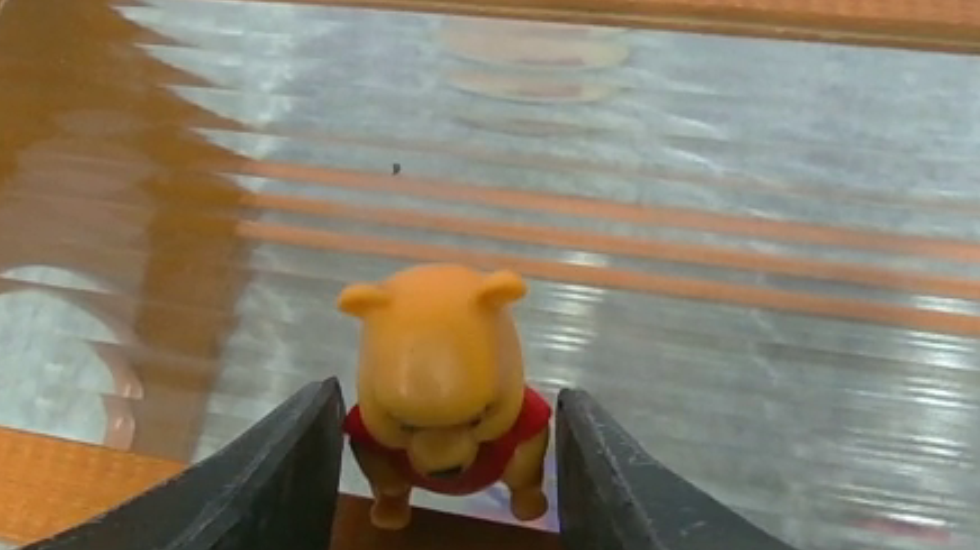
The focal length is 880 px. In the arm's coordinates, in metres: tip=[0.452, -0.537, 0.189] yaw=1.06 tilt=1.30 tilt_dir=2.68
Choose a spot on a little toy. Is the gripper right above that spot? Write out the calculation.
Little toy: at (448, 420)
Going straight down, the gripper lands at: (447, 408)
Gap right in the image ≈ 0.007 m
Gap up in the image ≈ -0.010 m
Image right, in the arm's axes = (cos(yaw), sin(yaw)) = (cos(1.06), sin(1.06)) = (0.489, 0.872)
Image up, in the arm's axes = (-sin(yaw), cos(yaw)) = (-0.872, 0.489)
Move = gap right * image right + gap up * image up = 0.007 * (0.489, 0.872) + (-0.010) * (-0.872, 0.489) = (0.012, 0.001) m
Goal = tip + move = (0.452, -0.537) + (0.012, 0.001) = (0.464, -0.536) m
Distance to move = sqrt(0.012^2 + 0.001^2) = 0.012 m
Lined up (within 0.02 m)? 0.012 < 0.02, so yes
